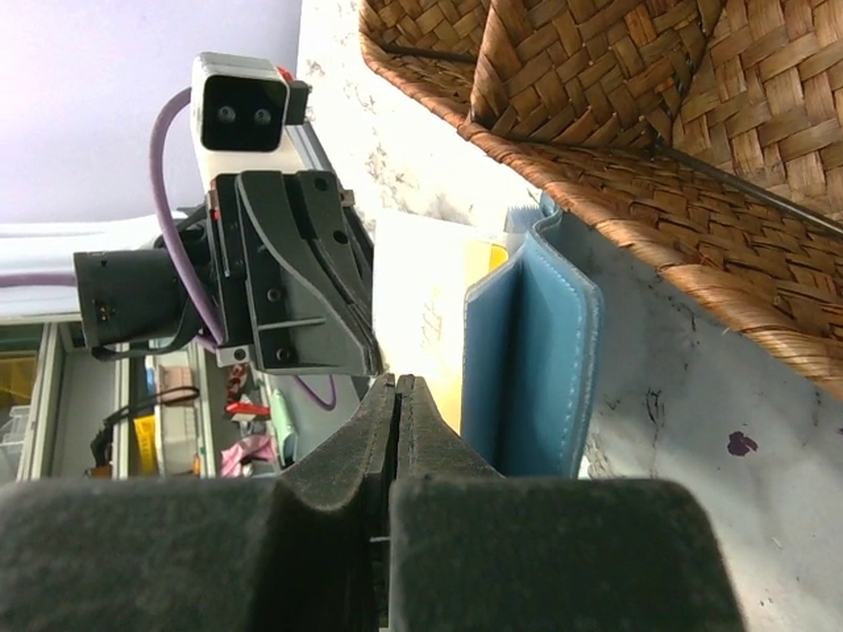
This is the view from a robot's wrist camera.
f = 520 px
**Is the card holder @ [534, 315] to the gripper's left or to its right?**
right

